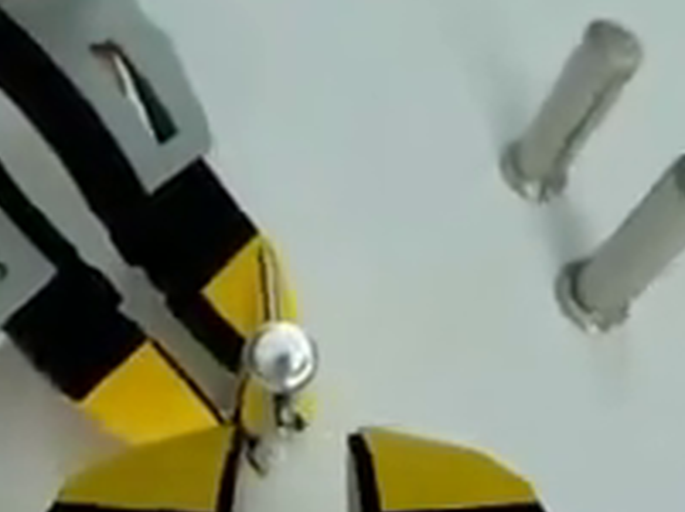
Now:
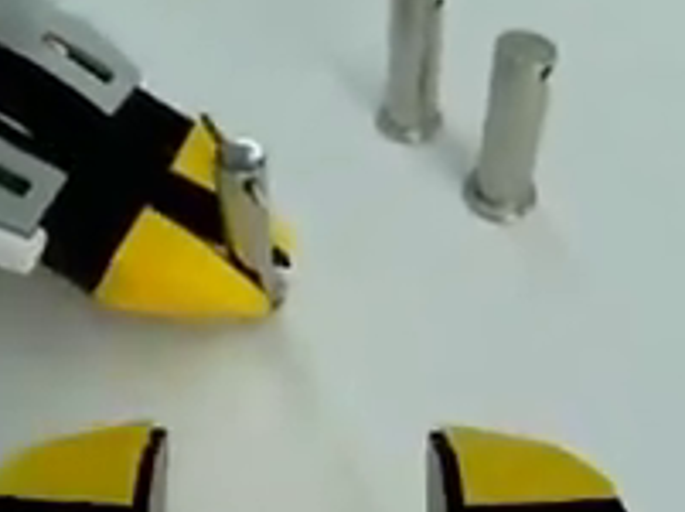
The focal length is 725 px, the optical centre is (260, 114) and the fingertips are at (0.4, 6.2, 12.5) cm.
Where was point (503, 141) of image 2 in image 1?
[627, 256]
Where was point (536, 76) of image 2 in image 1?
out of view
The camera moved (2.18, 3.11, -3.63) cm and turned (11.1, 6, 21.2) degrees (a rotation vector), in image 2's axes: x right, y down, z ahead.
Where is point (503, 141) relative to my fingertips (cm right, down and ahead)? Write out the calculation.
Match in image 1: (627, 256)
Lens distortion: large, but it mostly cancels out here
Without the rotation = (627, 256) rotated by (-11.1, -6, -21.2) degrees = (600, 264)
Shift in y = 264 - 141 = 123 px
Pixels from centre = 264 - 114 = 150 px
Depth = (focal length * move down - pixels from centre * move ahead) / shift = (725 * 3.11 - 150 * (-3.63)) / 123 = (2254.75 - (-544.5)) / 123 = 2799.25 / 123 = 22.8 cm
Right of the camera ~ 7.9 cm
Down from the camera ~ 0.9 cm
From the fingertips = (right, down, depth) - fingertips = (7.9, 0.9, 22.8) - (0.4, 6.2, 12.5) = (7.5, -5.3, 10.3) cm
If I closed now, would that point be between the fingertips? no
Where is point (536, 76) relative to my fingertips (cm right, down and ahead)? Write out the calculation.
Match in image 1: out of view, so can't triangulate
Estimated depth ~ 20.6 cm
Right of the camera ~ 8.3 cm
Down from the camera ~ -1.1 cm
From the fingertips = (right, down, depth) - fingertips = (8.3, -1.1, 20.6) - (0.4, 6.2, 12.5) = (7.9, -7.3, 8.1) cm
If I closed now, would that point be between the fingertips? no
